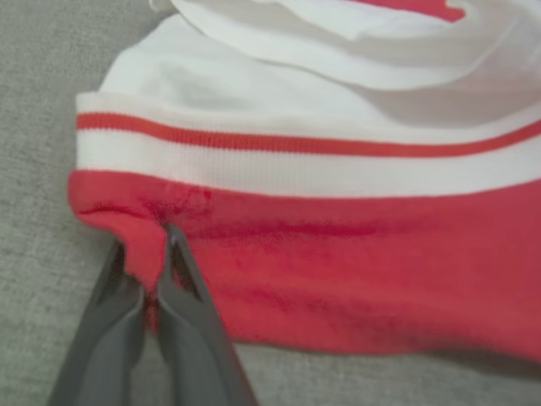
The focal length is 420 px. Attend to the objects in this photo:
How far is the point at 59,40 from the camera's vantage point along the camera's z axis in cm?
13.7

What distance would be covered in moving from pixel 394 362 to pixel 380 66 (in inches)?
3.26

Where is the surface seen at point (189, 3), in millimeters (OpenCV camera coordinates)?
(-27, -69, 144)

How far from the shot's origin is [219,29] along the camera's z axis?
0.14 m

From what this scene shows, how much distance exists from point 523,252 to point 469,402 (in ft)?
0.13

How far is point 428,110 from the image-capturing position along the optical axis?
131 millimetres

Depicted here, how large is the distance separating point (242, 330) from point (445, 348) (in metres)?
0.04

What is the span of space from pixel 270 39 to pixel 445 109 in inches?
2.15

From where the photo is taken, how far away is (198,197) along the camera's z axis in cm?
9.6

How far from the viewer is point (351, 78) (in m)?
0.13

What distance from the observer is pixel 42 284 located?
8.1cm

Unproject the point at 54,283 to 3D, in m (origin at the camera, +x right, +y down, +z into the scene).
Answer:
(-0.045, 0.017, 0.082)

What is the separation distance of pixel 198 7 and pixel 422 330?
0.387 feet

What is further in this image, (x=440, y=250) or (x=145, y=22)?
(x=145, y=22)

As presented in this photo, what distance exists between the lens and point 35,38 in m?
0.14

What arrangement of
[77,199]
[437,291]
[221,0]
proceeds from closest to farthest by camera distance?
[77,199] < [437,291] < [221,0]

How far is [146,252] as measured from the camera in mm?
87

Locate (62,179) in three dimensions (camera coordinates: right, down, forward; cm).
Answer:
(-5.2, -0.6, 9.9)

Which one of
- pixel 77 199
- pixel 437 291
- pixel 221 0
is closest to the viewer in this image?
pixel 77 199

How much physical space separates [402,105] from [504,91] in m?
0.03

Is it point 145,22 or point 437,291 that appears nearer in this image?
point 437,291

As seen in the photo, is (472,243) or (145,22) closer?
(472,243)

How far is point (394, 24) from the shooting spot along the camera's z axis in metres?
0.14
